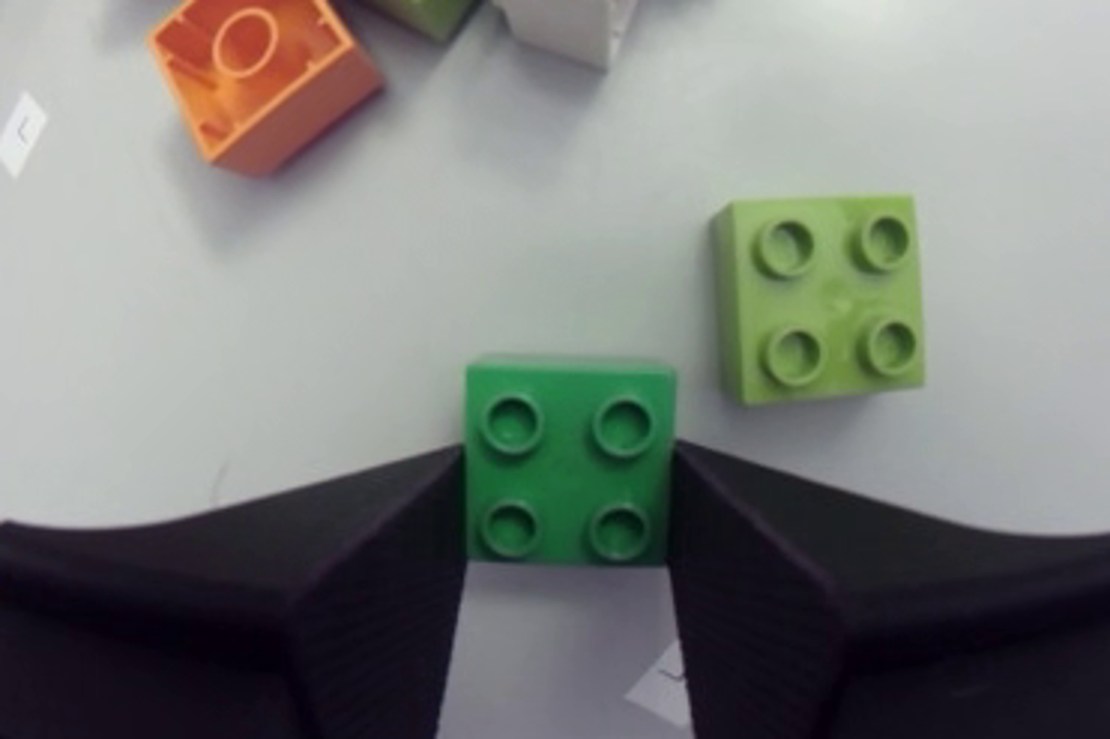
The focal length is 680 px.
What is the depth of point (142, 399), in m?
0.124
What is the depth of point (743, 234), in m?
0.099
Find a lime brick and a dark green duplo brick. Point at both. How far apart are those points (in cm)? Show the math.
Lime brick: at (821, 297), depth ≈ 9.8 cm
Dark green duplo brick: at (569, 456), depth ≈ 10.2 cm
Difference across the image ≈ 4.5 cm
Depth difference = 10.2 − 9.8 = 0.4 cm
Distance = √(difference across the image² + depth difference²) = √(4.5² + 0.4²) = 4.5 cm
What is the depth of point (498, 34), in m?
0.122
